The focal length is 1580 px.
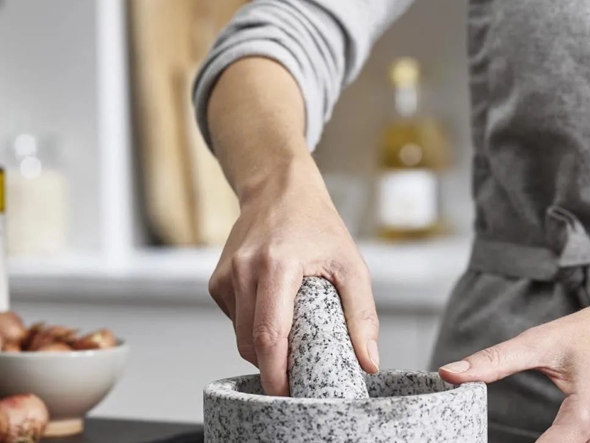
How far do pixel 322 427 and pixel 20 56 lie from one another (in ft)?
7.57

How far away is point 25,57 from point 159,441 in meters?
1.85

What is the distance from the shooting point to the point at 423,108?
10.9ft

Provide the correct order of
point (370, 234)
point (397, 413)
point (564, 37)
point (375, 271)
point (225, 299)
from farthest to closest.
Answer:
point (370, 234) → point (375, 271) → point (564, 37) → point (225, 299) → point (397, 413)

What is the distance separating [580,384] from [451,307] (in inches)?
24.4

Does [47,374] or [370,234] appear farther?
[370,234]

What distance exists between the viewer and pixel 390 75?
331 centimetres

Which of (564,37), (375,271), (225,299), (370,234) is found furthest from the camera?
(370,234)

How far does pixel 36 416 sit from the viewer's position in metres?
1.40

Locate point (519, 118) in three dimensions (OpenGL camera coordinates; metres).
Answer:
(0.23, 0.10, -1.60)

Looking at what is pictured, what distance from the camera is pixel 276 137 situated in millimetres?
1391

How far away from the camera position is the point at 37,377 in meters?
1.46

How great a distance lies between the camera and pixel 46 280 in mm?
2881

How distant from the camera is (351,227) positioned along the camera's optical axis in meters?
3.39

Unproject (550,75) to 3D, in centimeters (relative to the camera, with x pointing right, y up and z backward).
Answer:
(26, 15, -159)

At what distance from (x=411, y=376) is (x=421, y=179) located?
206 cm

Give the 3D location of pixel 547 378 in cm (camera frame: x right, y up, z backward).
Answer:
(25, -16, -156)

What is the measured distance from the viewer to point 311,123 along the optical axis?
1.58 metres

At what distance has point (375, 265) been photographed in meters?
2.84

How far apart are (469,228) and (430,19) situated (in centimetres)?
44

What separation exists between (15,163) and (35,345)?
1591 millimetres

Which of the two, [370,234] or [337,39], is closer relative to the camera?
[337,39]

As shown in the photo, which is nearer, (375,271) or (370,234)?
(375,271)
